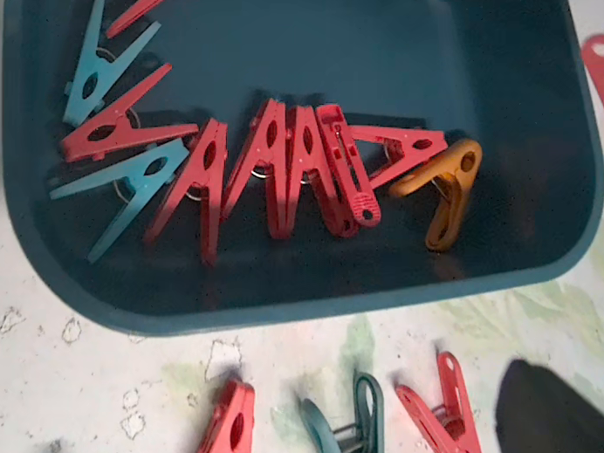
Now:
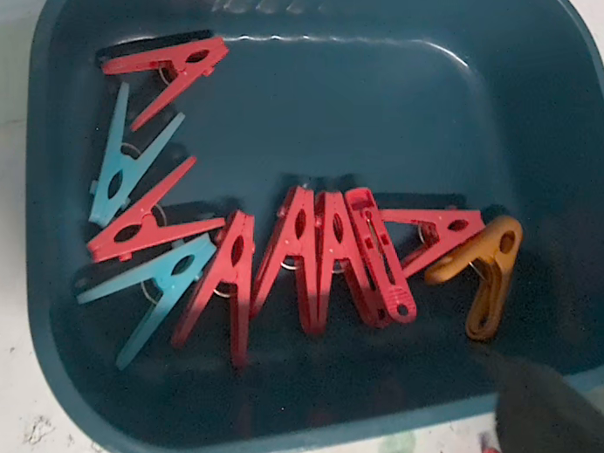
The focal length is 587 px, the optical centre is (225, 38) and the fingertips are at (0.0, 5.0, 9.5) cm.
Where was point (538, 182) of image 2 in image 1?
[500, 111]
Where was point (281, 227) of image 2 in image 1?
[253, 136]
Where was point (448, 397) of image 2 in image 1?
[408, 285]
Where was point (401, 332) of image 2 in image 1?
[364, 238]
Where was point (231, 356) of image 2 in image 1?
[201, 253]
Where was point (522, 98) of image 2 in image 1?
[488, 30]
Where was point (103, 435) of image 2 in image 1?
[77, 301]
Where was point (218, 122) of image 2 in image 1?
[193, 33]
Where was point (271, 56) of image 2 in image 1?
out of view
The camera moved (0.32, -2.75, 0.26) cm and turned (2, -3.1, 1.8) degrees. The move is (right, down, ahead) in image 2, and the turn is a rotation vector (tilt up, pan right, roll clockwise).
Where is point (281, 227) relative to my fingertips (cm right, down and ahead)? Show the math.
Same point in image 1: (253, 136)
Lens distortion: small, but non-square pixels can throw off triangulation
Estimated depth ≈ 25.2 cm
Right of the camera ≈ 2.4 cm
Down from the camera ≈ 7.6 cm
From the fingertips = (right, down, depth) - fingertips = (2.4, 7.6, 25.2) - (0.0, 5.0, 9.5) = (2.4, 2.6, 15.7) cm
Between the fingers? no
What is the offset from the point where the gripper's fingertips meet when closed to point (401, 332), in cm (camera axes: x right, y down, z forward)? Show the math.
Same point in image 1: (364, 238)
Lens distortion: small, but non-square pixels can throw off triangulation
Estimated depth ≈ 25.9 cm
Right of the camera ≈ 7.8 cm
Down from the camera ≈ 12.1 cm
From the fingertips = (right, down, depth) - fingertips = (7.8, 12.1, 25.9) - (0.0, 5.0, 9.5) = (7.8, 7.1, 16.4) cm
Between the fingers? no
